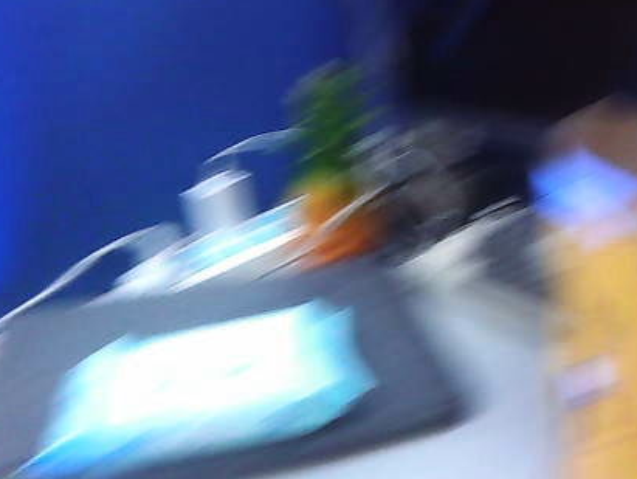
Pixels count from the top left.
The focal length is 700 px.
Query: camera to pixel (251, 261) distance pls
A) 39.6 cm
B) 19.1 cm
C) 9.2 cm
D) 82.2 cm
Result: D
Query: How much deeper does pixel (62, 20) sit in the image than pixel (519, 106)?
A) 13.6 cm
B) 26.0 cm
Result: A
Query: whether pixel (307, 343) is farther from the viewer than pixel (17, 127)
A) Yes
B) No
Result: B
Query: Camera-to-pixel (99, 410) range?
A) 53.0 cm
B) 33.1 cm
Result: A
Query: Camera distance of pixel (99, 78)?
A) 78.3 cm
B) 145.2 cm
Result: A
